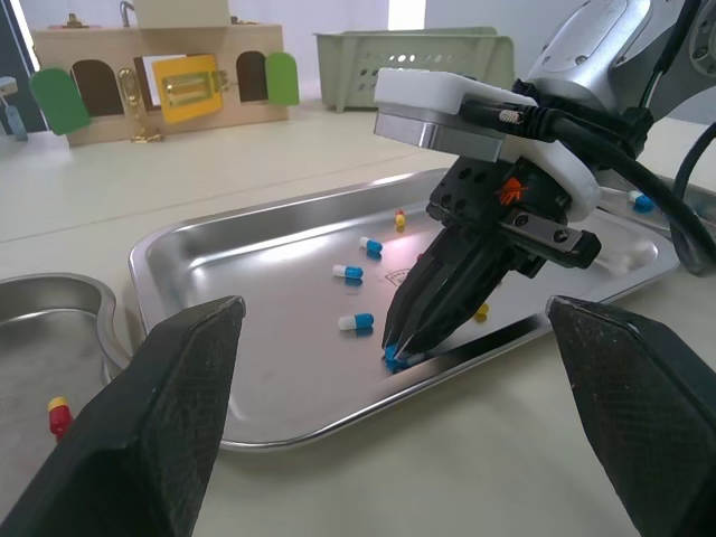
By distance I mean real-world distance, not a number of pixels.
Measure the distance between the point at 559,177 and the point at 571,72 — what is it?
0.049 m

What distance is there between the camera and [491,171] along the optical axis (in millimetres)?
182

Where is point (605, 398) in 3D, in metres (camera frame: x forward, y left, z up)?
(0.079, -0.044, -0.024)

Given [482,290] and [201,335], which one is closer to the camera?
[201,335]

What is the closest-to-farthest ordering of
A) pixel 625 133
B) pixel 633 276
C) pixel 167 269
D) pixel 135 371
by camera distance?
1. pixel 135 371
2. pixel 625 133
3. pixel 633 276
4. pixel 167 269

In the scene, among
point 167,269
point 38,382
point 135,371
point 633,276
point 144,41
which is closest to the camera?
point 135,371

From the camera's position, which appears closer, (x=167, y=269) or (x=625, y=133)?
(x=625, y=133)

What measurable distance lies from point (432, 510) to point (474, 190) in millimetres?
124

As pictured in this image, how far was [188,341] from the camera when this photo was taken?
72 millimetres

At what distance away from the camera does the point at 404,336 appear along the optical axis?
20.3 cm

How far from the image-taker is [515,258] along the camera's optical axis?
191 mm

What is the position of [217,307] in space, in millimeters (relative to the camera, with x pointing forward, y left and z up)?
(89, 29, -8)

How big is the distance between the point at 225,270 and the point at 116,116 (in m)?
0.443

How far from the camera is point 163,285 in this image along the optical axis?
0.264 meters

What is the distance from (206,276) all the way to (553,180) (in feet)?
0.713

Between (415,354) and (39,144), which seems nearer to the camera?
(415,354)

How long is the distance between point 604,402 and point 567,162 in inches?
4.40

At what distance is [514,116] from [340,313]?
0.486 feet

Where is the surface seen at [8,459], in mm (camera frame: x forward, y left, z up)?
(177, 144, -79)

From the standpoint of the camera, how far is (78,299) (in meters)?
0.252

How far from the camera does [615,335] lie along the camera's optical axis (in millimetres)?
77

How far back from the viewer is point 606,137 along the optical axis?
0.586 feet

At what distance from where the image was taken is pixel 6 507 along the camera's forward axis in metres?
0.160
